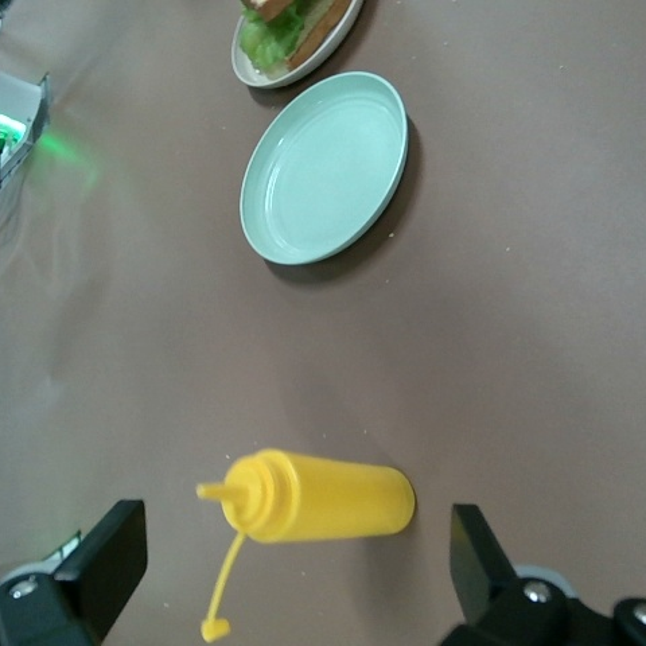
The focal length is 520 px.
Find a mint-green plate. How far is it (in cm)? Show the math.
Pixel: (323, 167)
Opposite edges: (266, 258), (385, 79)
Apparent span = √((385 − 266)² + (258 − 79)²) = 215 px
Real span ≈ 19.7 cm
Depth = focal length × real span ÷ apparent span = 520 × 19.7 ÷ 215 = 47.6 cm
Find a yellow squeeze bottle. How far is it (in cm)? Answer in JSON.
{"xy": [322, 497], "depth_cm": 27.9}
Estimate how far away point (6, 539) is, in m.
0.70
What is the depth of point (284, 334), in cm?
49.5
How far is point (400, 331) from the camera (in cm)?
41.9
